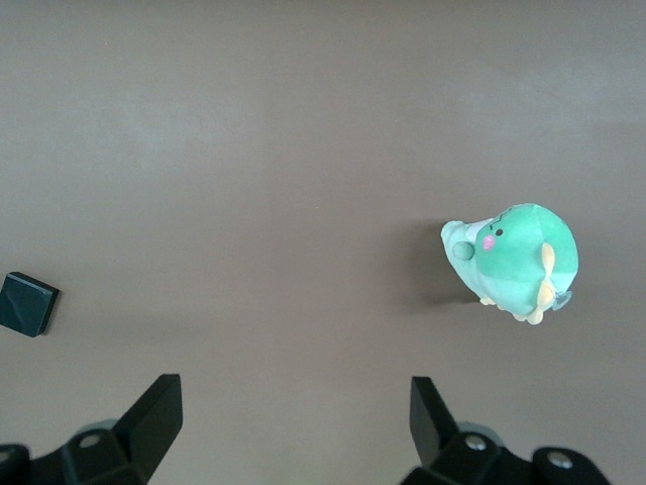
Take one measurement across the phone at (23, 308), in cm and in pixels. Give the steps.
Real span ≈ 8.6 cm
Endpoints: (15, 330), (34, 279)
Span in pixels = √((34 - 15)² + (330 - 279)²) = 54 px
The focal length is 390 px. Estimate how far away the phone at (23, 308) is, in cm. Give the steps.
Depth = focal length · real span / span in pixels = 390 · 8.6 / 54 = 62.1 cm
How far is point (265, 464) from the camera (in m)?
0.652
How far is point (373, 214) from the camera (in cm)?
57.8
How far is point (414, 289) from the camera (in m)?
0.597
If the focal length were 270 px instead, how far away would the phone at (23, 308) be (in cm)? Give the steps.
Depth = focal length · real span / span in pixels = 270 · 8.6 / 54 = 43.0 cm
